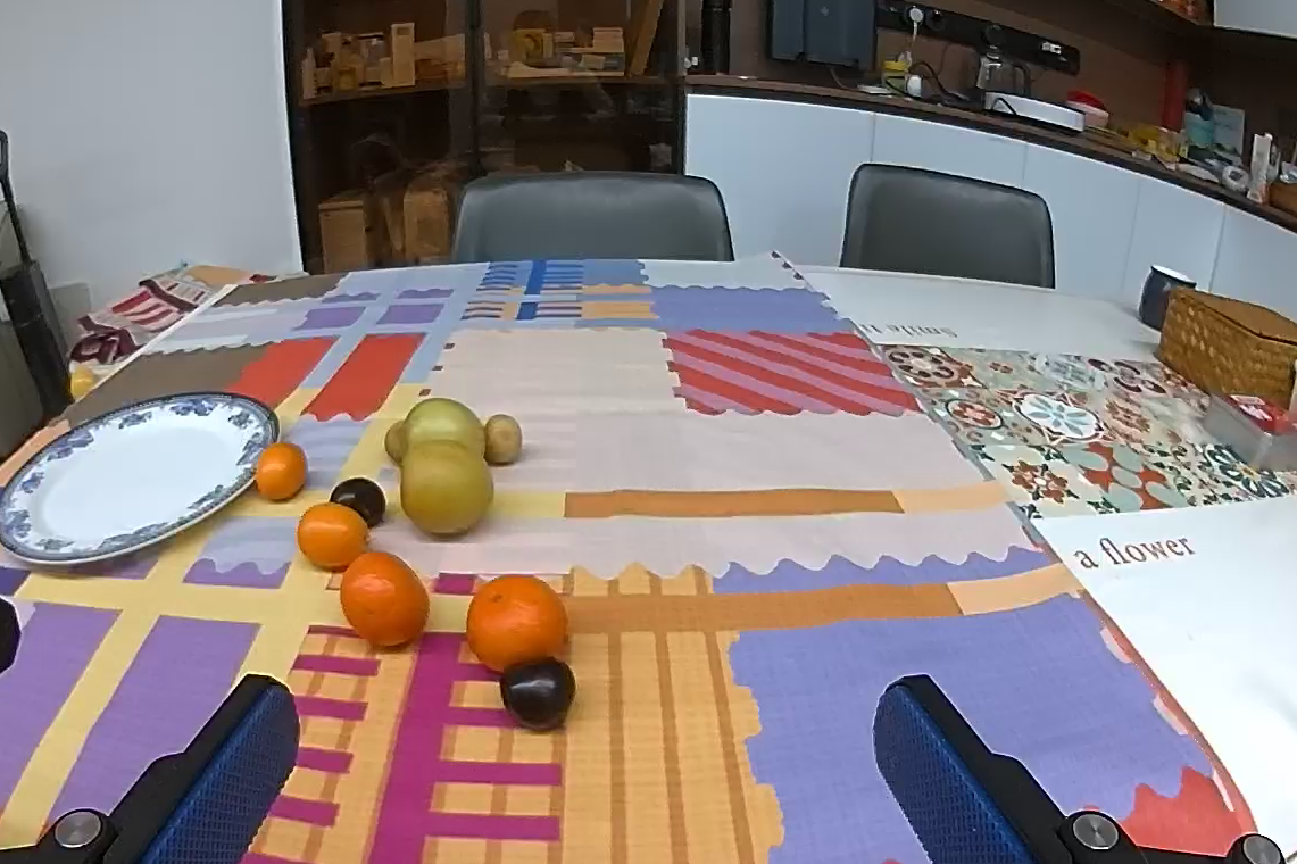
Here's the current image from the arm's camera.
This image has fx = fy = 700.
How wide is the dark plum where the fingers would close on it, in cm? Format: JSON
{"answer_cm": 2.7}
